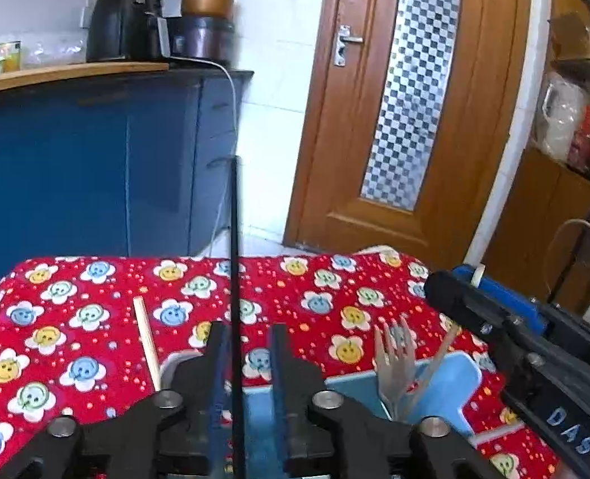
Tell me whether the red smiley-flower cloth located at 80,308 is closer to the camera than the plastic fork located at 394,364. No
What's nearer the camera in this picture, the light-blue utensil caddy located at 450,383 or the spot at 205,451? spot at 205,451
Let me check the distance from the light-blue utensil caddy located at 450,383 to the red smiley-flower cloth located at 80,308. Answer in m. 0.343
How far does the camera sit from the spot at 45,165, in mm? 537
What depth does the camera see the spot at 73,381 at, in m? 0.227
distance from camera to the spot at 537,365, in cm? 8.6
